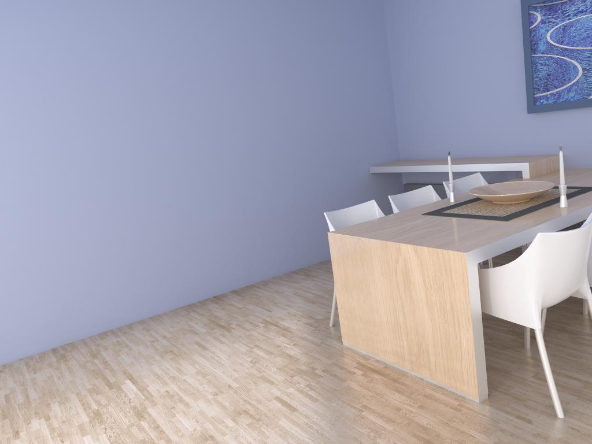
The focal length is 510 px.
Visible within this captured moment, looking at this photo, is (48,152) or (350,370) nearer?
(350,370)

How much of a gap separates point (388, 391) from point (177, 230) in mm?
2413

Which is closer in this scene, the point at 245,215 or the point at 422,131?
the point at 245,215

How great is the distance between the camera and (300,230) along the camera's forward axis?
5019 millimetres

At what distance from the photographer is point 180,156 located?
4296 mm

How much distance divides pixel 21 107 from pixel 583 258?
3.62 m

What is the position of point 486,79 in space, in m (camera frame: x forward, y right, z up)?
(4.59, 1.71, 1.28)

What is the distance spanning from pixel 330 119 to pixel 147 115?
1.85 m

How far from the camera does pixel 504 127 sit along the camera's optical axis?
4.54 meters

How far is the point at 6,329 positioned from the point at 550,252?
3552 millimetres

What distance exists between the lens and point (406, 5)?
516 cm

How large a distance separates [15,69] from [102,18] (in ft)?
2.43

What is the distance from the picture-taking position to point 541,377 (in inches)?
98.3

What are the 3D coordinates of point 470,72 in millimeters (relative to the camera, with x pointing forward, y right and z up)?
(4713, 1602, 1374)

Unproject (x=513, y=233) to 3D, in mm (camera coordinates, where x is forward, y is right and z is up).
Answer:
(2426, 1027, -56)

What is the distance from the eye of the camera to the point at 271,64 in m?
4.71

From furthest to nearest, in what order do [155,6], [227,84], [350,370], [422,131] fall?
[422,131] → [227,84] → [155,6] → [350,370]

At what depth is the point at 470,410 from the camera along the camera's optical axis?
7.59 ft

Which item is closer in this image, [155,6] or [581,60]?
[581,60]

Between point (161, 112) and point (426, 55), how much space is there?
267 centimetres

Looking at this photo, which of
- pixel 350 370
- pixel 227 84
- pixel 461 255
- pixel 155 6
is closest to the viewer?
pixel 461 255

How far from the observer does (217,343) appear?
11.5 feet

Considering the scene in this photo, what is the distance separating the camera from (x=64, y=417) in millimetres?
2792
